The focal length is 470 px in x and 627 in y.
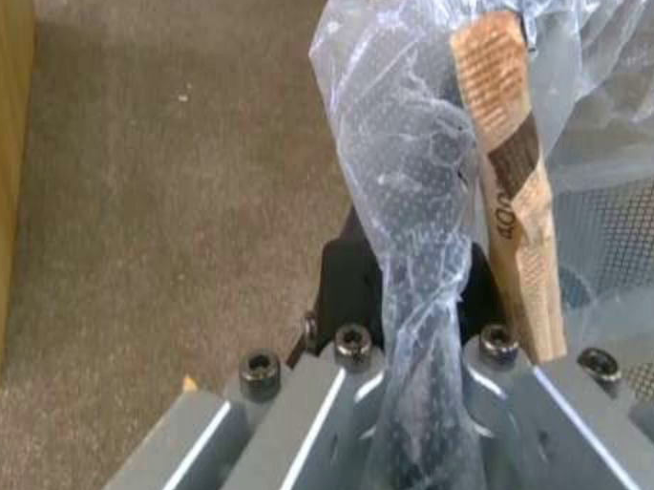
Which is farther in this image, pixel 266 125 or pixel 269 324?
pixel 266 125

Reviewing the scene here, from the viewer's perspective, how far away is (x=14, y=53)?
48.5 cm

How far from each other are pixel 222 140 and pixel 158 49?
0.493 feet

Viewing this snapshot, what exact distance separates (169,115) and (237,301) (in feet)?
0.727

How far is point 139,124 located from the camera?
1.876ft

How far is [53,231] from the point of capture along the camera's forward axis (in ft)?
1.551

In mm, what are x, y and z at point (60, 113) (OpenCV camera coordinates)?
(-306, -114, 548)

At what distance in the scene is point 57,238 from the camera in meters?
0.470

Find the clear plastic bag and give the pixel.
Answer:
(414, 203)

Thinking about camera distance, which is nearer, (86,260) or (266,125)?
(86,260)

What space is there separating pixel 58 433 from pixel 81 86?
33.1 cm

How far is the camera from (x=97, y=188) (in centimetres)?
51.1

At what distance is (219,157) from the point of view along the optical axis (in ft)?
1.914

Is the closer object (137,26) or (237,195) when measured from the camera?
(237,195)

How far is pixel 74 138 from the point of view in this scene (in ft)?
1.758

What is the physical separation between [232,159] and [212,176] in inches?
1.36

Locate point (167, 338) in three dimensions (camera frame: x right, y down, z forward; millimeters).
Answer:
(-150, 67, 450)

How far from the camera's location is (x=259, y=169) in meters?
0.594
